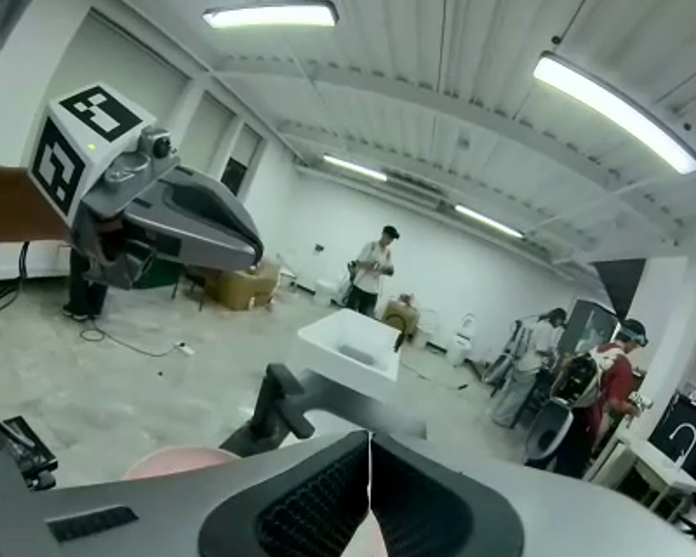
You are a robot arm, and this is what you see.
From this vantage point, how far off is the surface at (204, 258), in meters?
about 0.185 m

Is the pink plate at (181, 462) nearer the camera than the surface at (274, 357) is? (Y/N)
Y

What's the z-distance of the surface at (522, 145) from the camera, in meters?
about 1.875 m

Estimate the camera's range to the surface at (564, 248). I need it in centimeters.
about 360.3 cm

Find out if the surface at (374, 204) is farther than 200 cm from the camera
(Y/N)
Y

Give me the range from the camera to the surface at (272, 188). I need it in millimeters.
about 5119 mm

